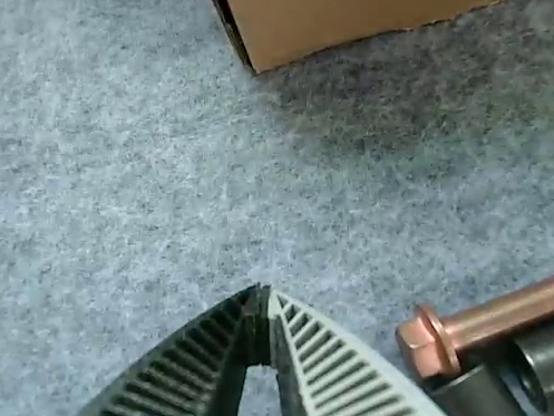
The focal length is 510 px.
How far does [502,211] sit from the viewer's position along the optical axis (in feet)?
0.451

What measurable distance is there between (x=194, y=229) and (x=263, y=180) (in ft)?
0.081

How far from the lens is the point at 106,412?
8.5cm

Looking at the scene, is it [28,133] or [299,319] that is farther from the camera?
[28,133]

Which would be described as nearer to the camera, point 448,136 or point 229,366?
point 229,366

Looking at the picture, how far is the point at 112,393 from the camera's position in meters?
0.089

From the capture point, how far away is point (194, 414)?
0.087 m

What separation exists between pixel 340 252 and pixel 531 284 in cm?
4.9

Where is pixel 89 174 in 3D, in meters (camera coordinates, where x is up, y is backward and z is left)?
(0.010, -0.156, 0.057)

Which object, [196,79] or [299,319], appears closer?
[299,319]

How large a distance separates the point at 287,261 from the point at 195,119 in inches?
2.07

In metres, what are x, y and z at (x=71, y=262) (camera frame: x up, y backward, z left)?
(-0.016, -0.149, 0.060)

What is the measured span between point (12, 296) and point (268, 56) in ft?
0.338

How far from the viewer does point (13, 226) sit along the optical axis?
15.4 centimetres

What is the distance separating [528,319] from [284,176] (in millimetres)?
74

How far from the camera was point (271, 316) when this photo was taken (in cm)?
11.9

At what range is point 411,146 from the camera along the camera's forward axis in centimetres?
14.5

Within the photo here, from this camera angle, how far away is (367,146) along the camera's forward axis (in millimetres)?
147

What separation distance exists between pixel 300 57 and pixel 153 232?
7.0cm

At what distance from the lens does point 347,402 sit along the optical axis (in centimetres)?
8.9

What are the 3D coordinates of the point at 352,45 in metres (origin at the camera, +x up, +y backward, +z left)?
(0.050, -0.156, -0.023)
